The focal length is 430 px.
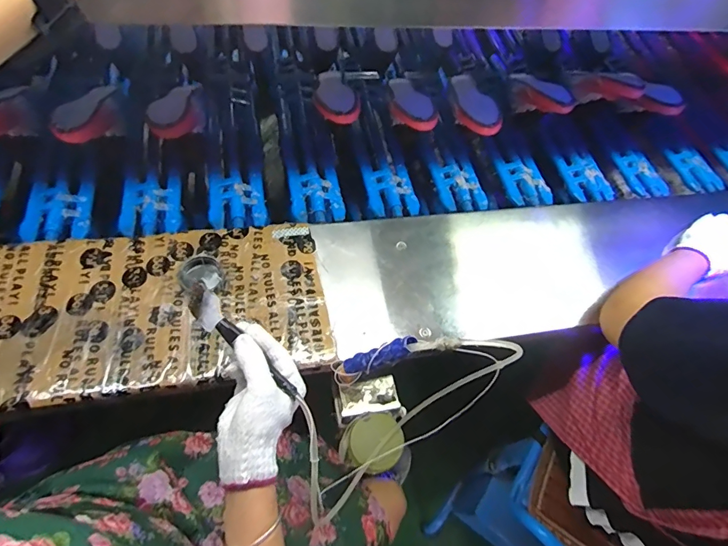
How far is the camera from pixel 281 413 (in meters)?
0.438

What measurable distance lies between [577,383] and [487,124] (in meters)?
0.494

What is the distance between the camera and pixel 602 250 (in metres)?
0.754

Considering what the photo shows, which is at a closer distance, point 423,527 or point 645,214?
point 645,214

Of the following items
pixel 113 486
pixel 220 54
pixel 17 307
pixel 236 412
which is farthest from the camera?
pixel 220 54

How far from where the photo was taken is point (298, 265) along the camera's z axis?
0.658 metres

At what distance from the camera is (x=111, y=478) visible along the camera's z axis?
0.527 meters

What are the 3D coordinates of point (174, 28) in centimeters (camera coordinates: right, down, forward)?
(-37.4, -48.2, 84.1)

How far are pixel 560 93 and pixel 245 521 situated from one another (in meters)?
0.864

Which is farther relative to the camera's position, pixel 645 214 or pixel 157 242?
pixel 645 214

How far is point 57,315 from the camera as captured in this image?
0.575 meters

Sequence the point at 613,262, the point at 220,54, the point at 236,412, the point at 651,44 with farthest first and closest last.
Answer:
the point at 651,44
the point at 220,54
the point at 613,262
the point at 236,412

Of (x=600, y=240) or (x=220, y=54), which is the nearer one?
(x=600, y=240)

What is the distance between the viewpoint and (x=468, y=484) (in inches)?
40.76

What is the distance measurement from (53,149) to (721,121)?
1500mm

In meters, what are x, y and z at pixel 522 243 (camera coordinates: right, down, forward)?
(0.276, -0.052, 0.743)

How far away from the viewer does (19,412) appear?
0.524 meters

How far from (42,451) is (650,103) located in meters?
1.554

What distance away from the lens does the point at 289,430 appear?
2.347ft

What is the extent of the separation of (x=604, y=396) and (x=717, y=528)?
24.3 cm

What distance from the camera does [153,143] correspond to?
74.5 centimetres

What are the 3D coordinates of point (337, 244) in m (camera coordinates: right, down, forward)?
(-0.042, -0.046, 0.686)

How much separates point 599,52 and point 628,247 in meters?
0.561
